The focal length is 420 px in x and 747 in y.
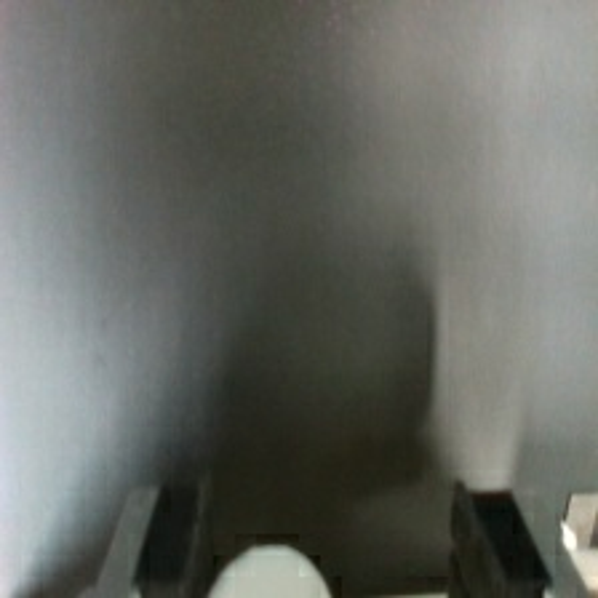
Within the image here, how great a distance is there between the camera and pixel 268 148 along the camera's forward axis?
7.9 cm

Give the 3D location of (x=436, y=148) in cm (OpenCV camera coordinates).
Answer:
(2.6, -1.6, 8.3)

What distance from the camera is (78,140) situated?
0.075m

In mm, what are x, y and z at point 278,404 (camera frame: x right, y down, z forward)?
(-5, 13, 90)

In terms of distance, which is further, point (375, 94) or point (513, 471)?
point (513, 471)

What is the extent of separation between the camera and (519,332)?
9.4 cm

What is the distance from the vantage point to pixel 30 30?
2.79 inches

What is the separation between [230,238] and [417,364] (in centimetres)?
4.3

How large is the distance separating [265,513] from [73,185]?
2.13 inches

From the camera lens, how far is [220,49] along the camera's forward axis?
7.5cm

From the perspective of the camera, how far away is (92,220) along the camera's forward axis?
0.078 metres

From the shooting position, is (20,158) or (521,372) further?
(521,372)

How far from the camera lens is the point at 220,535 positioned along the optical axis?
0.094m

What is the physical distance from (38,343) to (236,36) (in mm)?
50

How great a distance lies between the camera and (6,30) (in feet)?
0.231

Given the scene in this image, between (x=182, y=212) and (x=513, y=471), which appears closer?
(x=182, y=212)

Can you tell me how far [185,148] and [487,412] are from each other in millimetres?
73

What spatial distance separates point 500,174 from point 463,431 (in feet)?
0.110

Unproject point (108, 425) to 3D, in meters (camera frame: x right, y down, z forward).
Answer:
(-0.040, 0.015, 0.086)

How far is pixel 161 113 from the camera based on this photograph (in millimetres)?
76

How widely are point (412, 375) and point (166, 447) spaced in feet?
0.175
